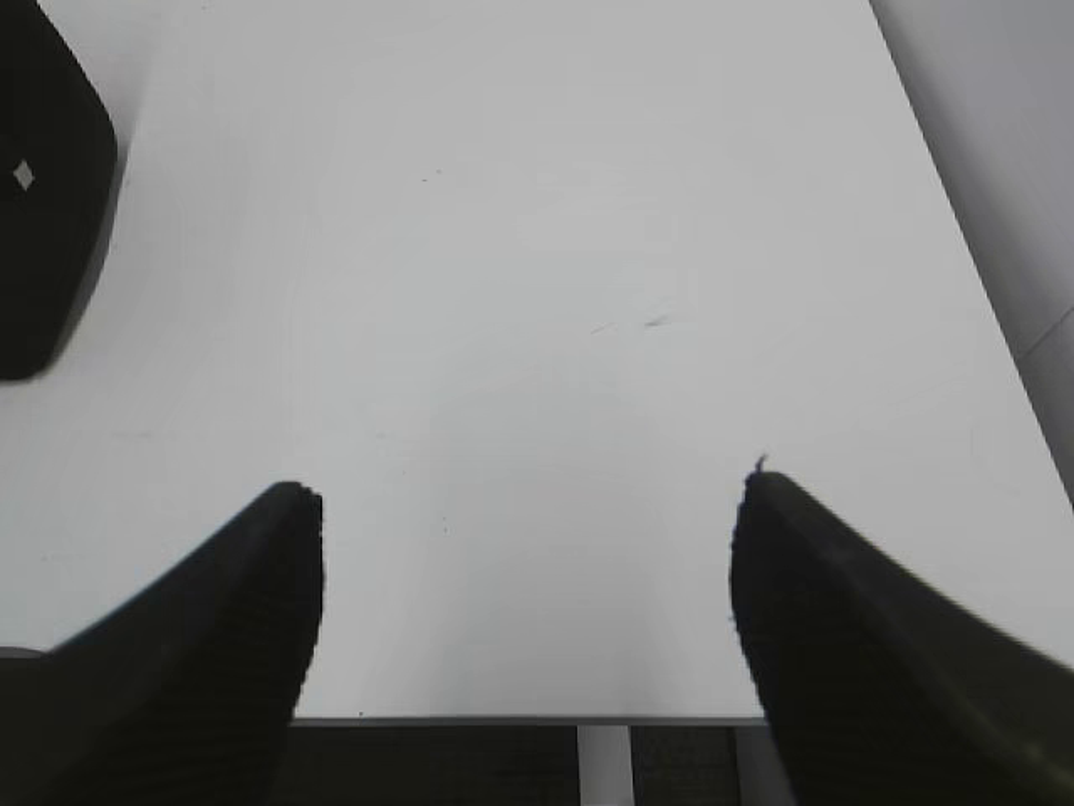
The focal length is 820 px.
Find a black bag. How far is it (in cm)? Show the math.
Pixel: (51, 202)
Opposite edges: (62, 37), (62, 353)
Size in the image = 353 − 37 = 316 px
Real size ≈ 14.9 cm
Depth = focal length × real size / size in the image = 820 × 14.9 / 316 = 38.7 cm
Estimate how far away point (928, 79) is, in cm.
54.0
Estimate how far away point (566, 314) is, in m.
0.41
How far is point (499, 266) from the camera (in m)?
0.42
